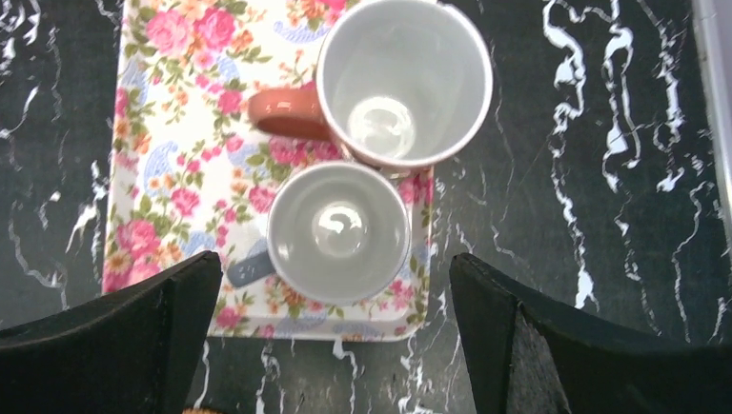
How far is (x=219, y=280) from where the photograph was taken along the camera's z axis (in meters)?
0.150

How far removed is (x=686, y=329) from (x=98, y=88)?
452mm

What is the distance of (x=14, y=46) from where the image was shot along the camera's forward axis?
28.5 cm

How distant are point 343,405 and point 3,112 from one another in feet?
1.032

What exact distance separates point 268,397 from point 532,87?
0.288 meters

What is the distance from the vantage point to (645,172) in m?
0.303

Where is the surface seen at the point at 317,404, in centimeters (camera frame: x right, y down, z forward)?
(-3.3, 13.6, 27.9)

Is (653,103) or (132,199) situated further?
(653,103)

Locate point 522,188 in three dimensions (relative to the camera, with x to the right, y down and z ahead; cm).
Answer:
(11.1, -1.3, 29.7)

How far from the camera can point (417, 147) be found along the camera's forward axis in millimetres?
276

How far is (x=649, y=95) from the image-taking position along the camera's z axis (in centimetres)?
30.7

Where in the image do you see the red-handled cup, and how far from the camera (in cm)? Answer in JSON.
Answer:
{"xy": [406, 80], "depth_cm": 25.9}

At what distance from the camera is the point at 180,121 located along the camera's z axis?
0.933 feet

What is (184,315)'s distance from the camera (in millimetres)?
117

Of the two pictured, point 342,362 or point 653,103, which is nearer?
point 342,362

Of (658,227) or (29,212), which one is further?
(658,227)

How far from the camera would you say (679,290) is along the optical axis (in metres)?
0.298

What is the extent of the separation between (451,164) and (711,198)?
192 mm
